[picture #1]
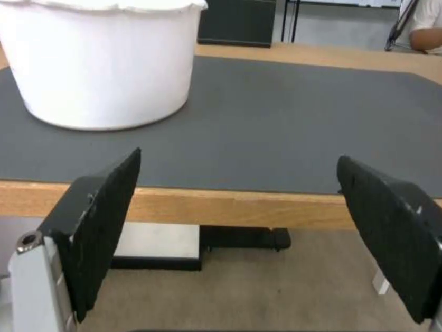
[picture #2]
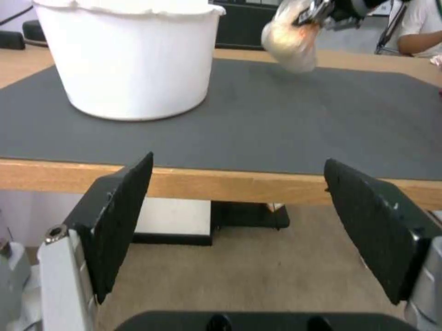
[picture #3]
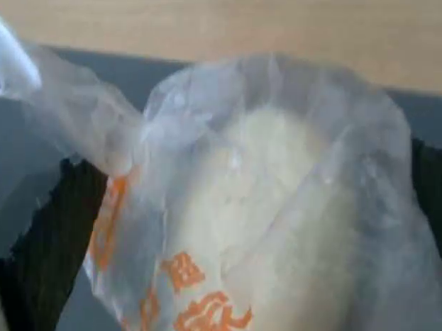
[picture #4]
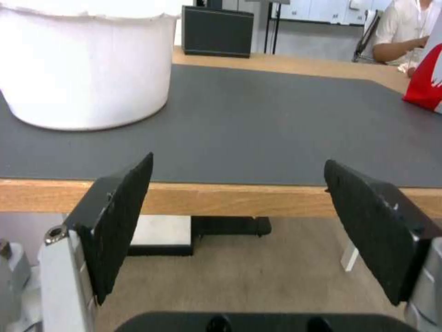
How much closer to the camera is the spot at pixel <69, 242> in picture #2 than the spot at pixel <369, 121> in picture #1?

29.0 cm.

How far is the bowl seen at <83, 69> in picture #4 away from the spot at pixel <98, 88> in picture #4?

2.0 cm.

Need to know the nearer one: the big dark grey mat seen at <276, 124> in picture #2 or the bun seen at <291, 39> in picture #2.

The big dark grey mat.

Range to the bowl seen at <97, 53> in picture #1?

23.1 cm.

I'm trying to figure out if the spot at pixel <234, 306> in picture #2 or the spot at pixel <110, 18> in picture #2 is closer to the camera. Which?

The spot at pixel <110, 18> in picture #2.

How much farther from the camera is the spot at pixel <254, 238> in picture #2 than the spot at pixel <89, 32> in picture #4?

102.0 cm.

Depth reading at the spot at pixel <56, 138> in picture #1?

26.3 cm.

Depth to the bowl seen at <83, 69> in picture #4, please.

22.6 cm.

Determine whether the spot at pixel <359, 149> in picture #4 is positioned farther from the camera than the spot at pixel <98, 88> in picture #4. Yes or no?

Yes.

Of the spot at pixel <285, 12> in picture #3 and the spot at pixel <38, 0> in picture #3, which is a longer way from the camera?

The spot at pixel <38, 0> in picture #3.

